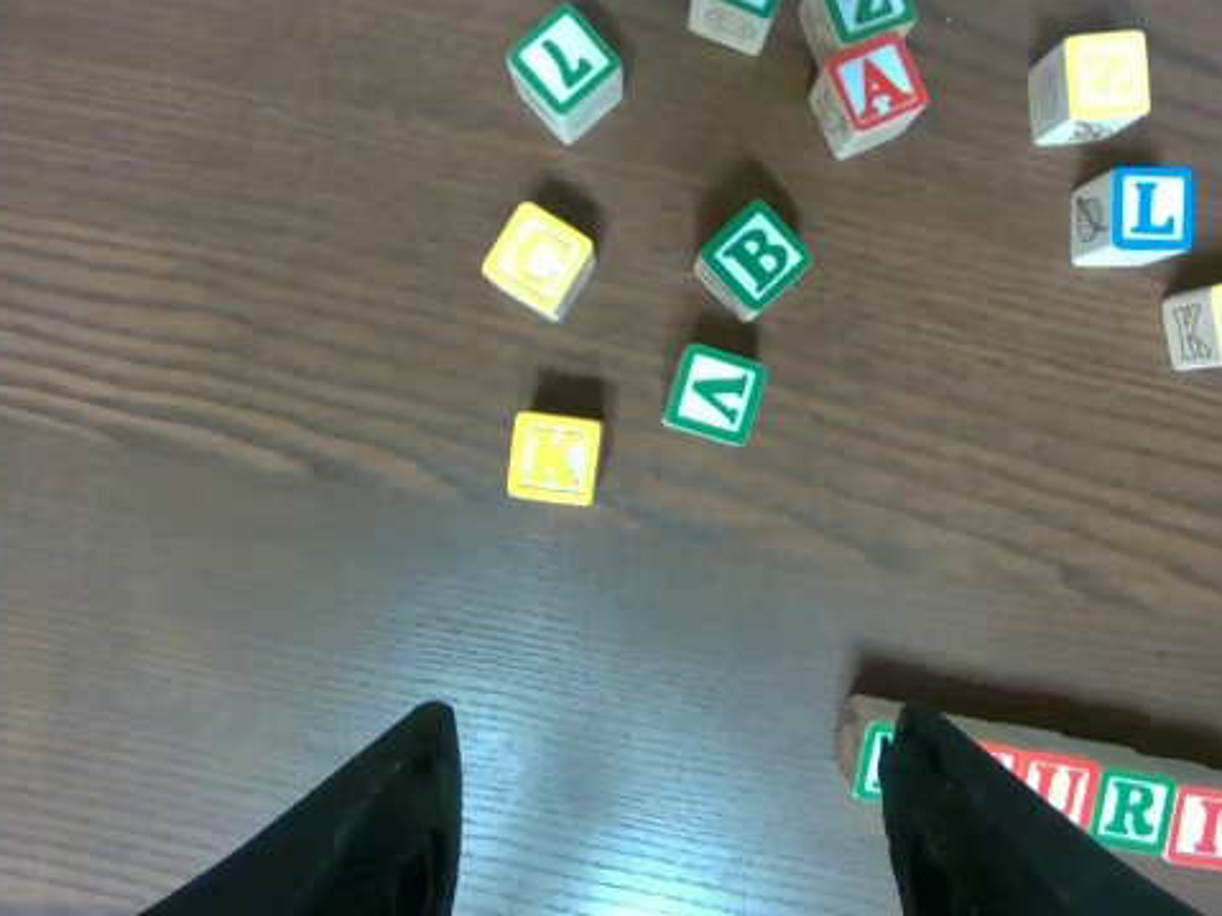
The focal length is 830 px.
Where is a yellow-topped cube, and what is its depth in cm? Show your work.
Position in the image: (539, 264)
Edges: (502, 238), (583, 286)
Span in the image = sqrt((583 - 502)**2 + (286 - 238)**2) = 94 px
Physical span ~ 3.3 cm
Depth = focal length * physical span / span in the image = 830 * 3.3 / 94 = 29.1 cm
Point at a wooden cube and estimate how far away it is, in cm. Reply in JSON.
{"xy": [1088, 77], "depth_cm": 29.6}
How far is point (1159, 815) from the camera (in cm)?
30.7
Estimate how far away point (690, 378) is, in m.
0.29
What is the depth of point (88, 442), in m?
0.32
